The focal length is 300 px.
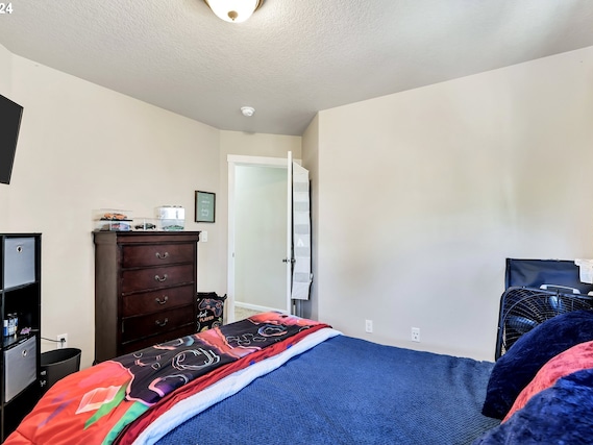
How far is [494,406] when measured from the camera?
93cm

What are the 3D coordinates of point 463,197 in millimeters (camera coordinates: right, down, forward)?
(1355, -203, 2456)

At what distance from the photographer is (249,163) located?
377cm

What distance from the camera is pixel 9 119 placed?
6.03 ft

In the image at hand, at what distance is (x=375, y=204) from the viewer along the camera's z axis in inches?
111

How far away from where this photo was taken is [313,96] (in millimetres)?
2794

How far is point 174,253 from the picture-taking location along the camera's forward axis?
270 cm

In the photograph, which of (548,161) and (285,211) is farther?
(285,211)

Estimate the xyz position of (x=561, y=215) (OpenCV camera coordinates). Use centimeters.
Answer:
(187, -5, 213)

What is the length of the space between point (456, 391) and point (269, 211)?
378 centimetres

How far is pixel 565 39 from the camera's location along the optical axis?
1.96 metres

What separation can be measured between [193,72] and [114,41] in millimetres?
547

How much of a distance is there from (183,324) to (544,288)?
2.72 m

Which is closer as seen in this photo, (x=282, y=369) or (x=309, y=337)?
(x=282, y=369)

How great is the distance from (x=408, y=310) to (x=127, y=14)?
9.49 ft

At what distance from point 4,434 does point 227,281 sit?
2.18m

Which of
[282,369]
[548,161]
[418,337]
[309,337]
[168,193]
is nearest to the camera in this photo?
[282,369]

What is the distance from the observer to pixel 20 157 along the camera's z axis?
2.16m

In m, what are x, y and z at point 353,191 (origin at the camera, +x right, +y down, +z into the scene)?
(0.56, -0.30, 2.93)

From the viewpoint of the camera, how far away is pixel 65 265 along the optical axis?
2.39m

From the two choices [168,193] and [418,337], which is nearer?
[418,337]

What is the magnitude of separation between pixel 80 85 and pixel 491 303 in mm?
3691

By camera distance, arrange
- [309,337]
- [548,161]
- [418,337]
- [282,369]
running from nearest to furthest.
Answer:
[282,369] < [309,337] < [548,161] < [418,337]
